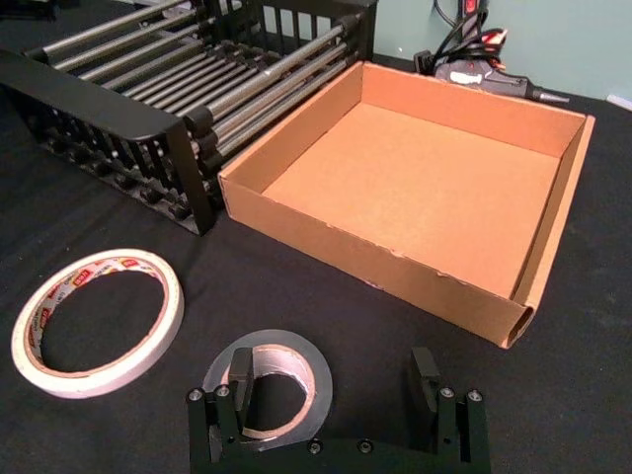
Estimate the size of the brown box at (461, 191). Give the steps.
Physical size ~ 20.4 cm
Endpoints: (294, 111), (559, 238)
Size in the image = sqrt((559 - 294)**2 + (238 - 111)**2) = 294 px
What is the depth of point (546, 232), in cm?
22.8
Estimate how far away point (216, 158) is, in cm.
25.9
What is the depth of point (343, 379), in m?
0.20
